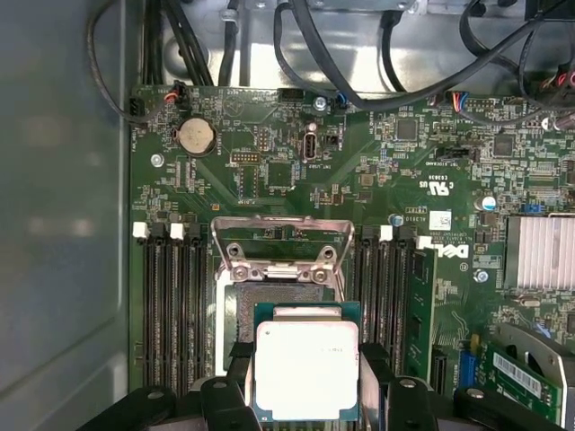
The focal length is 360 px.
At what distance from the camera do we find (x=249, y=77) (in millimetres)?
224

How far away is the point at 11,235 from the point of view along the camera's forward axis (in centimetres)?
12.3

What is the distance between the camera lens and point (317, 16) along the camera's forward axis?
0.220 meters

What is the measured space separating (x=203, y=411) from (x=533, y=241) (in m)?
0.200

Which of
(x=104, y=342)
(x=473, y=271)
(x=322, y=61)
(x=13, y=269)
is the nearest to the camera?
(x=13, y=269)

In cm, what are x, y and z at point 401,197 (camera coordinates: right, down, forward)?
(6.8, -1.3, 21.3)

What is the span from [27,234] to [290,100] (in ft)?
0.481

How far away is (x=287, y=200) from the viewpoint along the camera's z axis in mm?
213

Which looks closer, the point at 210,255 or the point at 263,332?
the point at 263,332

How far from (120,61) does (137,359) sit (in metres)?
0.176

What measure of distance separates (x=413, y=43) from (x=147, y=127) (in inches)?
6.78

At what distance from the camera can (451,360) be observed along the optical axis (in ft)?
0.718

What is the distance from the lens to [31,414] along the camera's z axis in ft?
0.452

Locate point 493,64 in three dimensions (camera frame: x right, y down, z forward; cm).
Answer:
(12.8, -9.7, 21.8)

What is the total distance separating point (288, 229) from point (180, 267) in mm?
69

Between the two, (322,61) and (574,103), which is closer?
(322,61)

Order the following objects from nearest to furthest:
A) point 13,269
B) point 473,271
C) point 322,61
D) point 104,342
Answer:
point 13,269
point 322,61
point 104,342
point 473,271

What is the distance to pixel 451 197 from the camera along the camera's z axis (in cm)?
21.3

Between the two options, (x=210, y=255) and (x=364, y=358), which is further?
(x=210, y=255)

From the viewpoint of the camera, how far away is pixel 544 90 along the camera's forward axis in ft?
0.678

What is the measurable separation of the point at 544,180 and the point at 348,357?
6.65 inches

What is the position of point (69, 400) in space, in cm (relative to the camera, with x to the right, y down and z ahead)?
(-10.1, 8.4, 16.3)

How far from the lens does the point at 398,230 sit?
19.8cm
